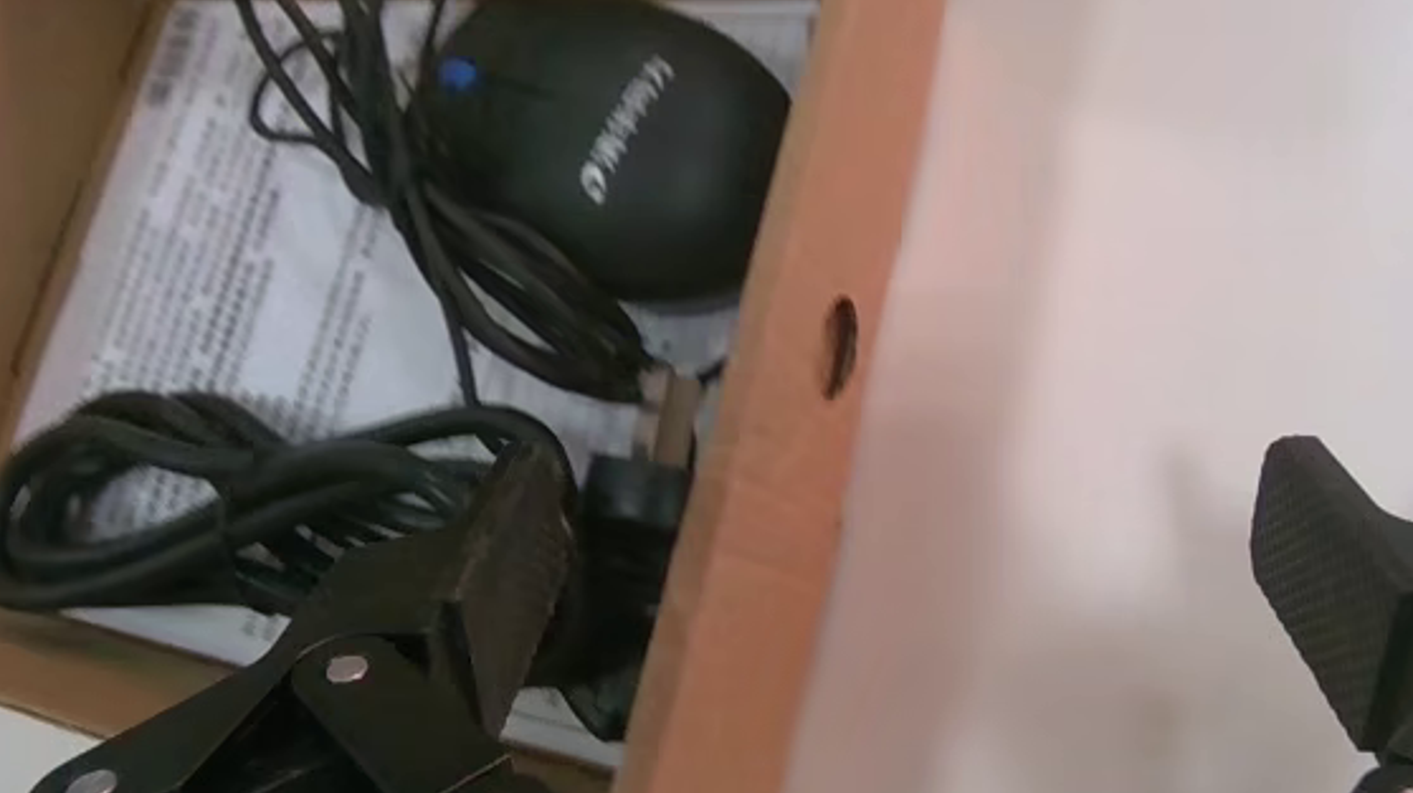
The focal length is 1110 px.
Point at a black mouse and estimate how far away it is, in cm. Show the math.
Position in the image: (606, 115)
Edges: (544, 236), (684, 15)
Span in the image = √((684 - 544)² + (236 - 15)²) = 262 px
Actual span ≈ 5.2 cm
Distance = focal length · actual span / span in the image = 1110 · 5.2 / 262 = 22.0 cm
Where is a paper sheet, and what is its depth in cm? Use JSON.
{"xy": [246, 297], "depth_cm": 27.4}
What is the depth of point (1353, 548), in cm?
12.1
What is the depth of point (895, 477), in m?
0.216
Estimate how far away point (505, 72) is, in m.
0.224
